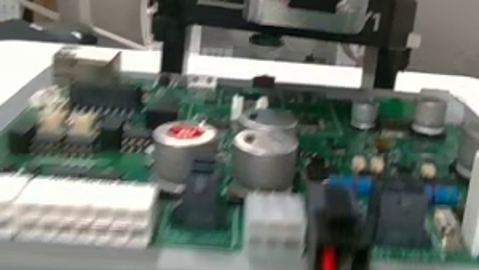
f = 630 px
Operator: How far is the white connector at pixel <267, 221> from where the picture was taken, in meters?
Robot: approximately 0.151m
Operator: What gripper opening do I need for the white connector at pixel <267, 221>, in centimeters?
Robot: approximately 1.5cm
